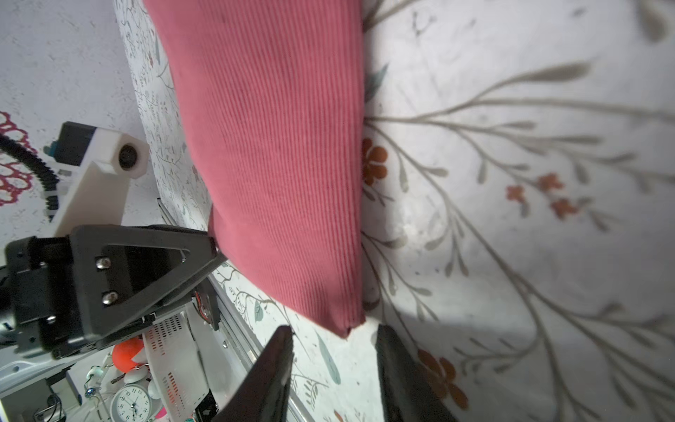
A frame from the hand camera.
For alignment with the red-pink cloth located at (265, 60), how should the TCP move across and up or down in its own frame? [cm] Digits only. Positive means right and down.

(-2.2, -9.3)

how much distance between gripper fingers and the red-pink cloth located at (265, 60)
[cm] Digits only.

10.0

